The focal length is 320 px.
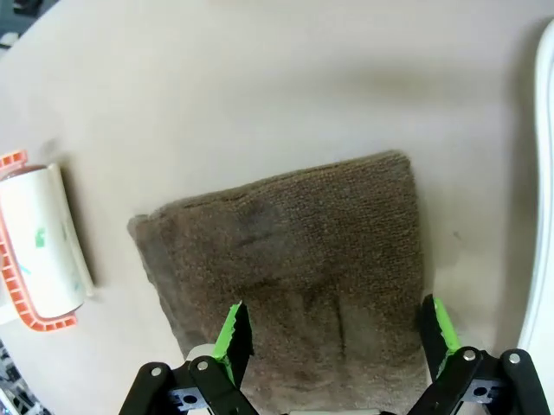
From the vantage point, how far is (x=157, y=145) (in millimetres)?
170

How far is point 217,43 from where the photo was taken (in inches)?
5.59

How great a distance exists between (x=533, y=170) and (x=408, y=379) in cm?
12.8

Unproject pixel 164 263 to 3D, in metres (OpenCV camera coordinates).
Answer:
(-0.065, 0.028, 0.180)

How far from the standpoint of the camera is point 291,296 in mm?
157

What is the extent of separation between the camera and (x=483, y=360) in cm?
7.7

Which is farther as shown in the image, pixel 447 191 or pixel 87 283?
pixel 87 283

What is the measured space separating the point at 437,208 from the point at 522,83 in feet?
0.242

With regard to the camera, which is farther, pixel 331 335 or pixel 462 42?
pixel 331 335

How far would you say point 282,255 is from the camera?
0.495 ft

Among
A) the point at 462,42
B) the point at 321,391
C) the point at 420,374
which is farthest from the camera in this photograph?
the point at 321,391

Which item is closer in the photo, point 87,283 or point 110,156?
point 110,156

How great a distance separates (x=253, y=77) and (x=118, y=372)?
28.4 cm

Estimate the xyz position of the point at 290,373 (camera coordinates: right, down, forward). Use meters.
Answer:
(0.010, 0.092, 0.170)

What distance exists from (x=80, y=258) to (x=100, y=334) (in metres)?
0.084

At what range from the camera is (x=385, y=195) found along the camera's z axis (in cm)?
12.8

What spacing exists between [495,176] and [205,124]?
0.472 ft

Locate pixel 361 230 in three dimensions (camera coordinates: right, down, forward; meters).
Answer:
(0.039, 0.006, 0.137)

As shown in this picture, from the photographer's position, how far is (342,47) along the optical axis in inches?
4.91

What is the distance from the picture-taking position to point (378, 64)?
0.400 feet

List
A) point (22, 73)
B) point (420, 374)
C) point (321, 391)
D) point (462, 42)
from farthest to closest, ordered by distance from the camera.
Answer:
point (22, 73) → point (321, 391) → point (420, 374) → point (462, 42)

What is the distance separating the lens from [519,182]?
11.3 centimetres

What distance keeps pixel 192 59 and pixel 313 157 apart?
0.083 meters
